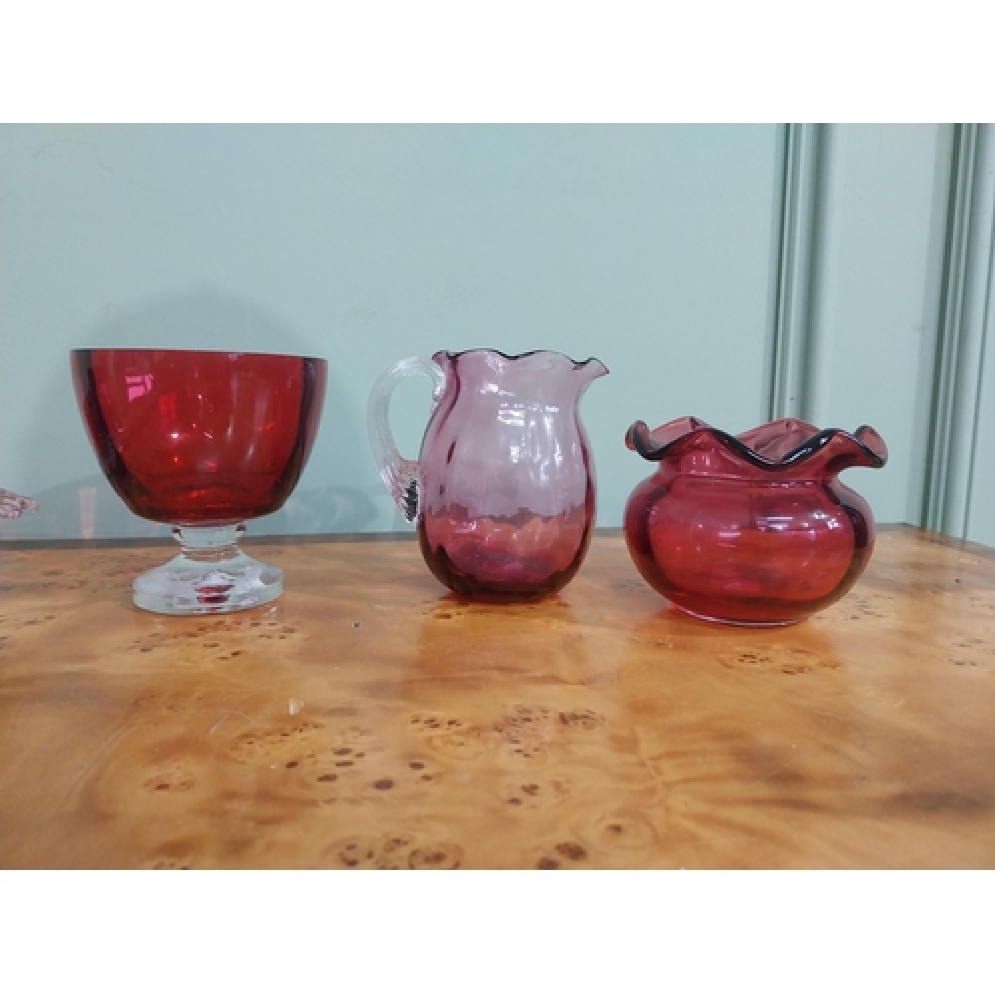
If you measured the clear glass foot at column 207, row 576 with a tape, what would you get along its longest side?
[A] 6 cm [B] 9 cm
=> A
Would the ruby glass bowl at column 201, row 458 make it through a 7 cm-wide passage?
[A] No [B] Yes
=> A
Measure the wavy glass rim at column 749, row 452 for me, longest side.
[A] 3 cm [B] 19 cm [C] 10 cm [D] 6 cm
=> C
